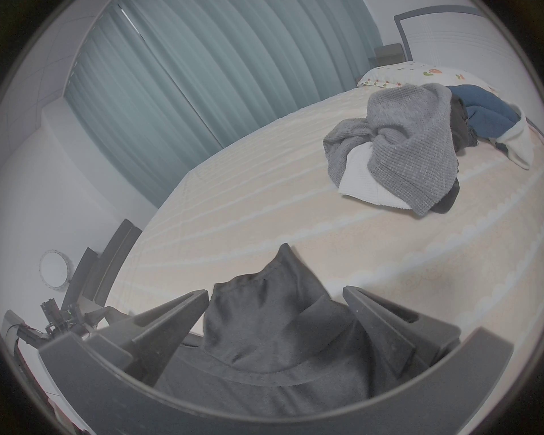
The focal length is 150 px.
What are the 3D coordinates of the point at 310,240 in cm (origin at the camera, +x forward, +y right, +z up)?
(18.6, 4.9, -2.9)

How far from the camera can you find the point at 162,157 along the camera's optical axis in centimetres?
145.6

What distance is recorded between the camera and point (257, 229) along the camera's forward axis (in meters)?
0.249

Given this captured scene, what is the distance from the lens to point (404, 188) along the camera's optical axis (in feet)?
0.381

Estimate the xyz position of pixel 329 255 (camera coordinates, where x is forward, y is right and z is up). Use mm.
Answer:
(160, 66, -44)

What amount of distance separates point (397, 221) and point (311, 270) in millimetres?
117

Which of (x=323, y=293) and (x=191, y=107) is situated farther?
(x=191, y=107)

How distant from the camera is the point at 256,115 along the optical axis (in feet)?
3.686

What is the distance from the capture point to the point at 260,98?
1022mm

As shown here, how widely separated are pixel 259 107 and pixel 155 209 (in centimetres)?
230.9

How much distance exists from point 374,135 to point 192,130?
1.613 m

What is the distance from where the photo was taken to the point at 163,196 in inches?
75.55

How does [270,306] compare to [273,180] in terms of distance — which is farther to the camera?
[273,180]

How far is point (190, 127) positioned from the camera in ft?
3.970

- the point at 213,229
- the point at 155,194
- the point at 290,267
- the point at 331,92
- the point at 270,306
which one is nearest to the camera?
the point at 270,306

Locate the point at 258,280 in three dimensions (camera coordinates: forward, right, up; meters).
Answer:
(0.173, -0.016, -0.077)

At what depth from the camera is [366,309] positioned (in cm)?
6.2

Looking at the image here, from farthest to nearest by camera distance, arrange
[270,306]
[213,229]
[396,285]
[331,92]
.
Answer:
[331,92], [213,229], [270,306], [396,285]

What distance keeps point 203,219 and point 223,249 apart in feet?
0.558

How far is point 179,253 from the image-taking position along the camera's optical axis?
0.333 metres

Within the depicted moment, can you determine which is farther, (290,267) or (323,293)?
(290,267)

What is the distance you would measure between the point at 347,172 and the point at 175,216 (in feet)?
2.138

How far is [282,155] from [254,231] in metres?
0.264
